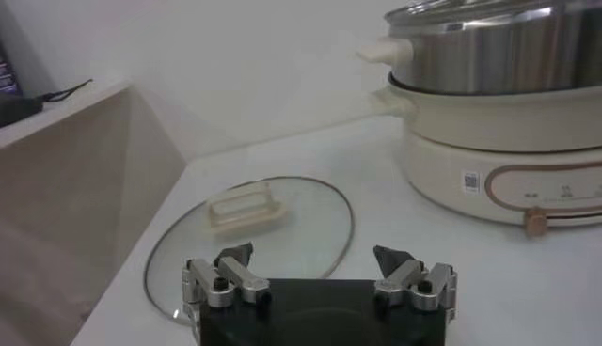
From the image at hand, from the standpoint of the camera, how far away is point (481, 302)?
0.270 m

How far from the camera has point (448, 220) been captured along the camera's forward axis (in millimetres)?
360

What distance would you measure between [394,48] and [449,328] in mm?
265

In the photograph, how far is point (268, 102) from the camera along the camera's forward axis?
67.9 cm

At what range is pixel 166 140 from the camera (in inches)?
28.21

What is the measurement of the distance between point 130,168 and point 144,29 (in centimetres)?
32.2

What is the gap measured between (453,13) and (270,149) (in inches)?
18.36

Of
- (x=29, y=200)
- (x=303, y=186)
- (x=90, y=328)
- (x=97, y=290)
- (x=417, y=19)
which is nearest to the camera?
(x=417, y=19)

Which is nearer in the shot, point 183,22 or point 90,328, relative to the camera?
point 90,328

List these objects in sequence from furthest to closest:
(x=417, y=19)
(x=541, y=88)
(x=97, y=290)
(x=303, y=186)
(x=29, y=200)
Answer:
(x=97, y=290) > (x=29, y=200) > (x=303, y=186) > (x=417, y=19) > (x=541, y=88)

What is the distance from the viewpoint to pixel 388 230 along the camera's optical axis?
371mm

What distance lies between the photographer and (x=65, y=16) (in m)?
0.597

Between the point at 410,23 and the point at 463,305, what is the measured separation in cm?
26.4

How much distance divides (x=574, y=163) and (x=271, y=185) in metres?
0.386

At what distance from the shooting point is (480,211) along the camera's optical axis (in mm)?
331

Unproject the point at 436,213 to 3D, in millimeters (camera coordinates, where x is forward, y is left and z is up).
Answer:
(374, -163, -48)

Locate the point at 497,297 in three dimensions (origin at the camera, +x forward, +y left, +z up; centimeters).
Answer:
(27.0, -17.1, -10.9)

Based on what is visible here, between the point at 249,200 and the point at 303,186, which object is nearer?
the point at 249,200

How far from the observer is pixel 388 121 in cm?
63.7

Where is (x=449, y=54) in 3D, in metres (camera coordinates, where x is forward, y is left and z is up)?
(0.273, -0.130, 0.107)

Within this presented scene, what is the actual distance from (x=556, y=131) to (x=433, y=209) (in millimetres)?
157

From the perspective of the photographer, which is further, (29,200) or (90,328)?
(29,200)

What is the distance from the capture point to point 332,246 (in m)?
0.370
